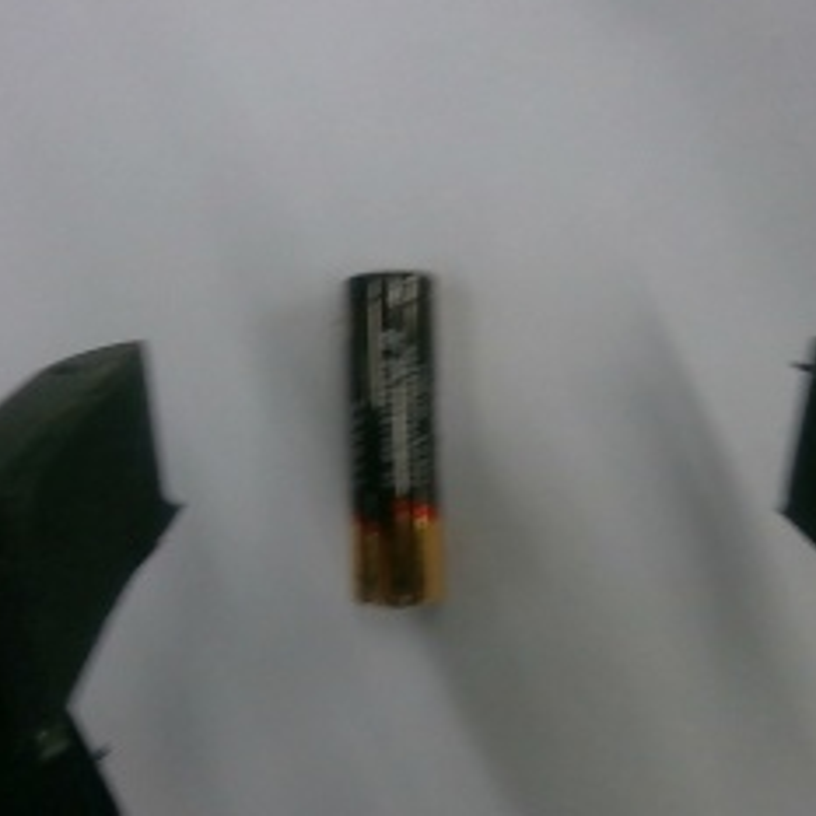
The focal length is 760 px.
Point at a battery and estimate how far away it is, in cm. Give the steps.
Position in the image: (397, 439)
Edges: (387, 275), (399, 607)
Size in the image = √((399 − 387)² + (607 − 275)²) = 332 px
Actual size ≈ 4.9 cm
Depth = focal length × actual size / size in the image = 760 × 4.9 / 332 = 11.2 cm
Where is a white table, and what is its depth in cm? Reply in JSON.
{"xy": [660, 187], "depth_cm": 12.2}
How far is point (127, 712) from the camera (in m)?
0.125
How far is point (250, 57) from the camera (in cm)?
12.5
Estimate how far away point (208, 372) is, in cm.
12.5
